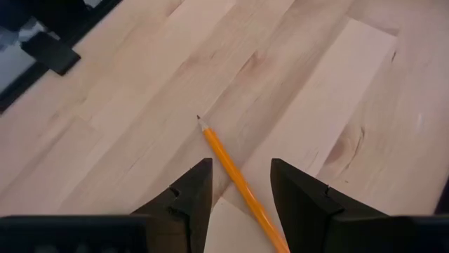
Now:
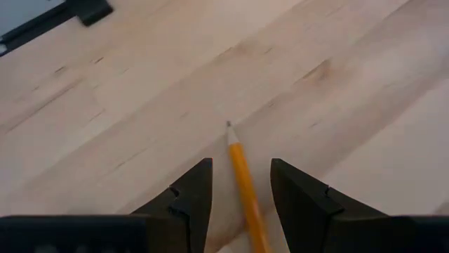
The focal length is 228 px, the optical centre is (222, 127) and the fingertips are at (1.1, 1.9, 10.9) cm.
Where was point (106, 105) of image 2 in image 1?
[102, 131]
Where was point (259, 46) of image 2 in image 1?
[206, 54]
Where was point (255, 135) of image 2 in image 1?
[219, 120]
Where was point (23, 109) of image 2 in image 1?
[35, 154]
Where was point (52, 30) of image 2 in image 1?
[34, 86]
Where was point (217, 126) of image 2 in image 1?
[191, 121]
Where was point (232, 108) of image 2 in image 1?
[198, 105]
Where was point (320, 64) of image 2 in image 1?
[250, 57]
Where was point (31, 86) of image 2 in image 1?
[34, 135]
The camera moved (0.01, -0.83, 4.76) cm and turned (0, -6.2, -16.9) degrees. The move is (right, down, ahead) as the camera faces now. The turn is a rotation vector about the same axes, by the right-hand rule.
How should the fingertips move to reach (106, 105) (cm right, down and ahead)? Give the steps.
Match in image 1: (102, 131)
Lens distortion: small
With the camera's turn undone = (102, 131) rotated by (0, 6.2, 16.9) degrees = (135, 101)
Parallax in x = 135 − 106 = 29 px
Pixels from centre = 135 − 222 = -87 px
Depth = (focal length × move right − pixels from centre × move ahead) ÷ parallax = (228 × 0.01 − (-87) × 4.76) ÷ 29 = (2.28 − (-414.12)) ÷ 29 = 416.4 ÷ 29 = 14.4 cm
Right of the camera = (x − centre x) × depth ÷ focal length = (106 − 222) × 14.4 ÷ 228 = -7.3 cm
Down from the camera = (y − centre y) × depth ÷ focal length = (105 − 127) × 14.4 ÷ 228 = -1.4 cm
From the fingertips = (right, down, depth) − fingertips = (-7.3, -1.4, 14.4) − (1.1, 1.9, 10.9) = (-8.4, -3.3, 3.5) cm
Between the fingers? no
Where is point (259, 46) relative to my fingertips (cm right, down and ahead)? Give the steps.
Match in image 1: (206, 54)
Lens distortion: small
With the camera's turn undone = (206, 54) rotated by (0, 6.2, 16.9) degrees = (252, 56)
Parallax in y = 56 − 46 = 10 px
Pixels from centre = 56 − 127 = -71 px
Depth = (focal length × move down − pixels from centre × move ahead) ÷ parallax = (228 × (-0.83) − (-71) × 4.76) ÷ 10 = (-189.24 − (-337.96)) ÷ 10 = 148.72 ÷ 10 = 14.9 cm
Right of the camera = (x − centre x) × depth ÷ focal length = (259 − 222) × 14.9 ÷ 228 = 2.4 cm
Down from the camera = (y − centre y) × depth ÷ focal length = (46 − 127) × 14.9 ÷ 228 = -5.3 cm
From the fingertips = (right, down, depth) − fingertips = (2.4, -5.3, 14.9) − (1.1, 1.9, 10.9) = (1.3, -7.2, 4.0) cm
Between the fingers? no
